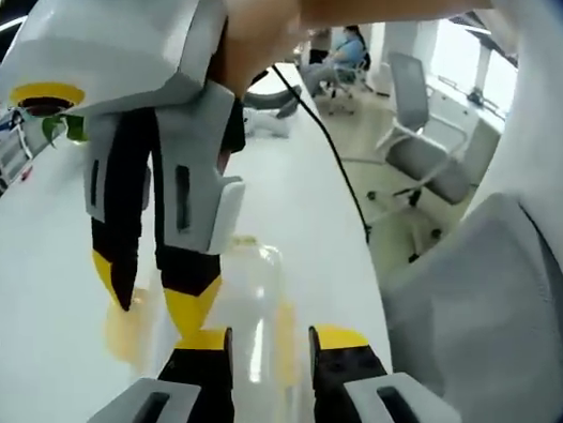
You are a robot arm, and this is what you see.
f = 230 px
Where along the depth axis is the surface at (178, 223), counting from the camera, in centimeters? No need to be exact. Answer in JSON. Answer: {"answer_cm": 9}
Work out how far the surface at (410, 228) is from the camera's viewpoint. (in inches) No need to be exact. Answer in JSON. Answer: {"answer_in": 52}
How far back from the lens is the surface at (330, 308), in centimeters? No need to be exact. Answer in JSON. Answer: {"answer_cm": 22}
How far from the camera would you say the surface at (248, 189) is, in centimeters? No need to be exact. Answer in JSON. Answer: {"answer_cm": 35}
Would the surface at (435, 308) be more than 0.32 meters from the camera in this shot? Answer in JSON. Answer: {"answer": false}
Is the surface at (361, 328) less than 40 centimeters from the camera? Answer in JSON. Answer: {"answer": true}
